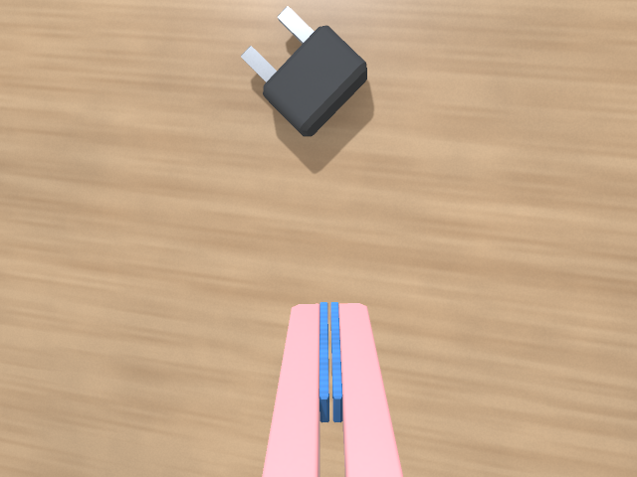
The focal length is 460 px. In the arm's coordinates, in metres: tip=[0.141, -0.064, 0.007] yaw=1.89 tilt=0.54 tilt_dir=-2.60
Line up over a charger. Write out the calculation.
Charger: at (310, 75)
Where the gripper would land: (356, 274)
Gap right in the image ≈ -0.017 m
Gap up in the image ≈ 0.080 m
Image right, in the arm's axes = (cos(yaw), sin(yaw)) = (cos(1.89), sin(1.89)) = (-0.314, 0.949)
Image up, in the arm's axes = (-sin(yaw), cos(yaw)) = (-0.949, -0.314)
Move = gap right × image right + gap up × image up = -0.017 × (-0.314, 0.949) + 0.080 × (-0.949, -0.314) = (-0.071, -0.041) m
New position = tip + move = (0.141, -0.064) + (-0.071, -0.041) = (0.070, -0.105) m
Distance to move = √((-0.071)² + (-0.041)²) = 0.082 m
Lined up before moving (within 0.02 m)? 0.082 ≥ 0.02, so no
